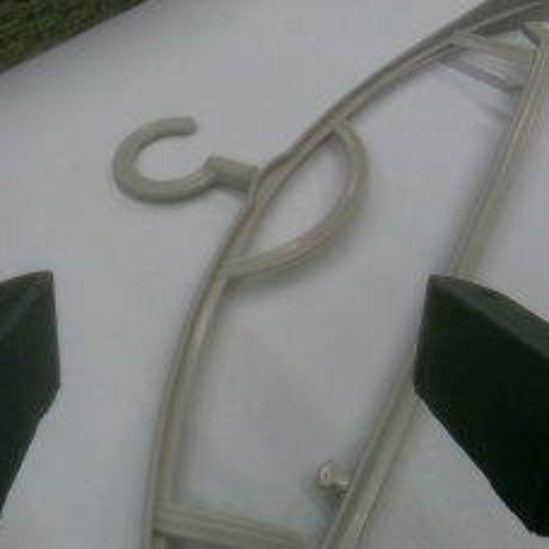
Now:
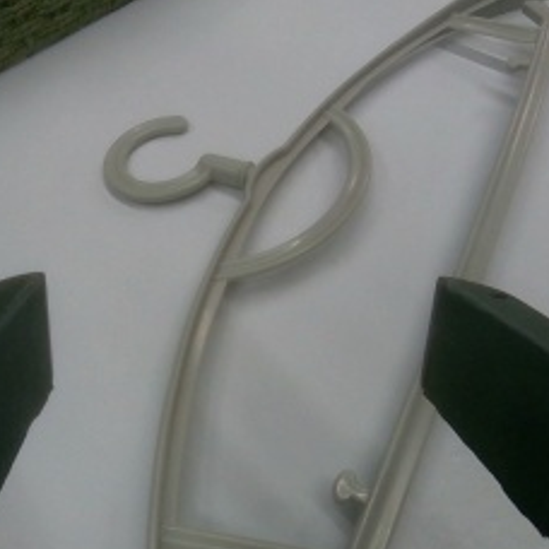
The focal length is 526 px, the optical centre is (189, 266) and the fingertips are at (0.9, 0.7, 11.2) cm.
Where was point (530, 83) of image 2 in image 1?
[525, 101]
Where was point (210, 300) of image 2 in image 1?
[210, 297]
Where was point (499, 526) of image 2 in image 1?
[468, 515]
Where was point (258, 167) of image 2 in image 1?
[262, 171]
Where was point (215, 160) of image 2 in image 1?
[221, 162]
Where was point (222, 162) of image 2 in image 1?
[228, 164]
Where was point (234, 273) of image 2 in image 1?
[235, 271]
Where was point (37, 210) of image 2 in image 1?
[47, 203]
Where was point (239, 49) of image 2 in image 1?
[248, 53]
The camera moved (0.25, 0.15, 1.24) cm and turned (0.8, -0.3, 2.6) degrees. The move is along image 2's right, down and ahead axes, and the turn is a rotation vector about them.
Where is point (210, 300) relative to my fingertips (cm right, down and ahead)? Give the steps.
Match in image 1: (210, 297)
Lens distortion: small
Corrected for the turn = (210, 297) rotated by (-0.8, 0.3, -2.6) degrees = (214, 303)
Disparity in x = 214 - 210 = 4 px, too small to triangulate
Depth by eye ≈ 21.3 cm
Right of the camera = (x - centre x) · depth / focal length = (210 - 189) · 21.3 / 526 = 0.9 cm
Down from the camera = (y - centre y) · depth / focal length = (300 - 266) · 21.3 / 526 = 1.4 cm
From the fingertips = (right, down, depth) - fingertips = (0.9, 1.4, 21.3) - (0.9, 0.7, 11.2) = (0.0, 0.7, 10.1) cm
Would closing now pinch that exact spot? no
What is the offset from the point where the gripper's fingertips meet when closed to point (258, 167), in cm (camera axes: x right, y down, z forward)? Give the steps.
Match in image 1: (262, 171)
Lens distortion: small
Corrected for the turn = (262, 171) rotated by (-0.8, 0.3, -2.6) degrees = (260, 175)
Disparity in y = 175 - 167 = 8 px, too small to triangulate
Depth by eye ≈ 25.0 cm
Right of the camera = (x - centre x) · depth / focal length = (258 - 189) · 25.0 / 526 = 3.3 cm
Down from the camera = (y - centre y) · depth / focal length = (167 - 266) · 25.0 / 526 = -4.7 cm
From the fingertips = (right, down, depth) - fingertips = (3.3, -4.7, 25.0) - (0.9, 0.7, 11.2) = (2.4, -5.4, 13.8) cm
Would closing now pinch that exact spot? no
